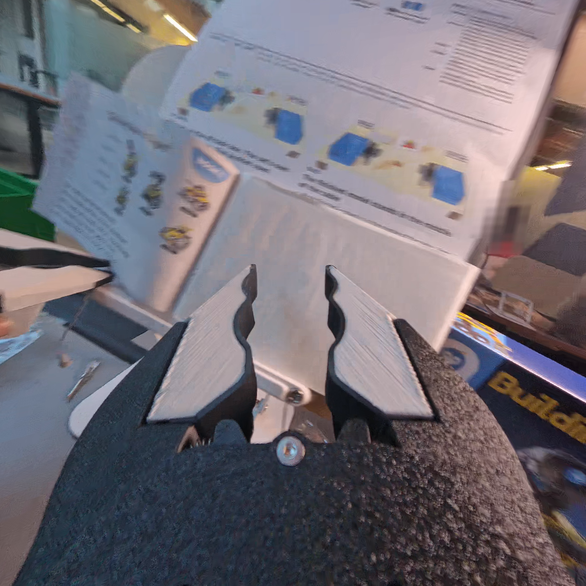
Q1. From the surface at [12, 393], how far is the surface at [35, 159]? In centimetres, please. Number only.
A1. 339.9

Q2. The surface at [214, 90] is how far from the camera? In centimetres, please. Number only.
A2. 21.2

Q3. Is the surface at [202, 66] or the surface at [35, 159] the nearer one?
A3. surface at [202, 66]

Q4. Quick one: the surface at [12, 393] or the surface at [560, 359], which is farther out from the camera?
A4. surface at [560, 359]

Q5. As seen in the photo, which lies farther from the camera: the surface at [189, 568] or the surface at [408, 192]?
A5. surface at [408, 192]

